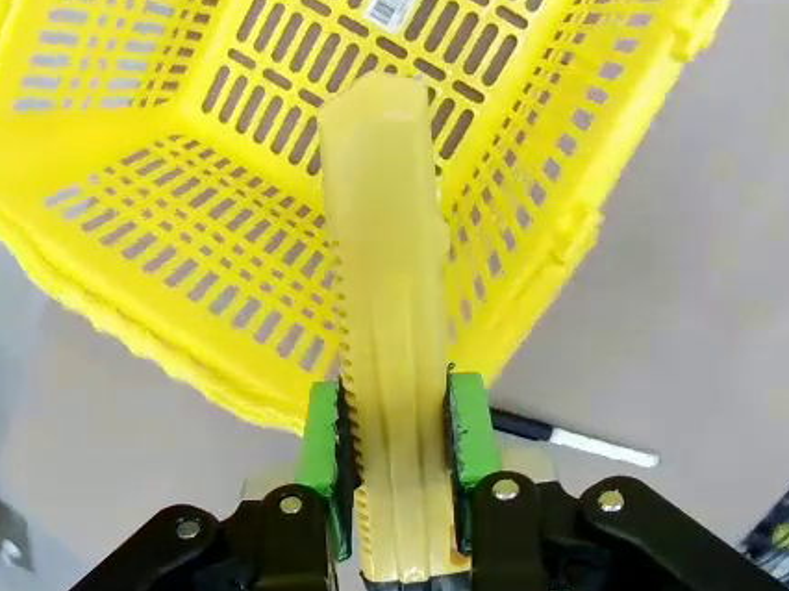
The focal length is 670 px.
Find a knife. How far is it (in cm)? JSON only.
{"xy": [389, 269], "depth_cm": 12.6}
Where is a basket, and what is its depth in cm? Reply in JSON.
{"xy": [593, 100], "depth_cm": 25.8}
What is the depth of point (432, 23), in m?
0.400
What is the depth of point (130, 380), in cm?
50.8
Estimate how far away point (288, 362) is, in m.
0.293
